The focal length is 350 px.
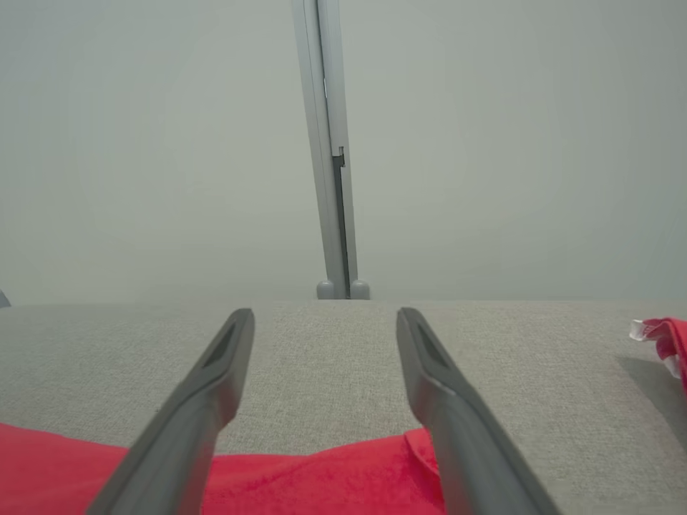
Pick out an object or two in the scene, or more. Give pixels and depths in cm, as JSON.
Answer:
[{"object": "red cloth", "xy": [304, 479], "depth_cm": 17.6}]

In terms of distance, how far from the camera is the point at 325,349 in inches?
12.12

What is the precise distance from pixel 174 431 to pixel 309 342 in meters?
0.262

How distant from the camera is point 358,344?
31.2 centimetres

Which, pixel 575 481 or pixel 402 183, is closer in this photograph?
pixel 575 481

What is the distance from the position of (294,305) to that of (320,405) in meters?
0.186

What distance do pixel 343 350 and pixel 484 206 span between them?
44.4 centimetres

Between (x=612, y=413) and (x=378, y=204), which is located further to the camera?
(x=378, y=204)

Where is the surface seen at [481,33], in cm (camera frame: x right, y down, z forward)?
(20.1, -32.8, 55.1)

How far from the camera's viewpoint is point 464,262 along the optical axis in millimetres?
678

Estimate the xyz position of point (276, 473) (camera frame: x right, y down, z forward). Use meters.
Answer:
(-0.036, 0.117, 0.180)

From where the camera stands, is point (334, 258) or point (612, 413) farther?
point (334, 258)

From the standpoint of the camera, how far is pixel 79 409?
0.249 m

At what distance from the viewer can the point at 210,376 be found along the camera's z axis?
76mm

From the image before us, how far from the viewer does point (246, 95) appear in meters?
0.631

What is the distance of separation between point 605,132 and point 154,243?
2.814 ft

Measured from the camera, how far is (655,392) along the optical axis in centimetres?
24.2

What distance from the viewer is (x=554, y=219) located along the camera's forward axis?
626 millimetres
